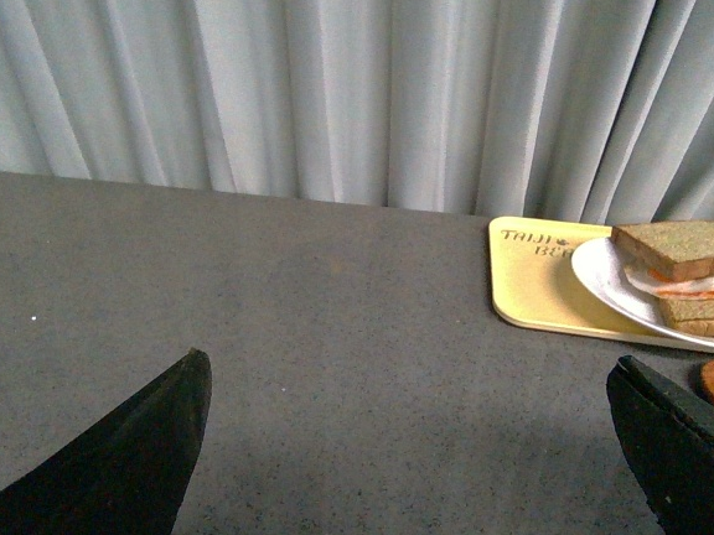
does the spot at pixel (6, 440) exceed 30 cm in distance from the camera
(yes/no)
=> Yes
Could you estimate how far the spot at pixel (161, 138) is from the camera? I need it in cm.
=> 72.3
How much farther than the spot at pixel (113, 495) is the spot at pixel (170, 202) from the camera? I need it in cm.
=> 67.4
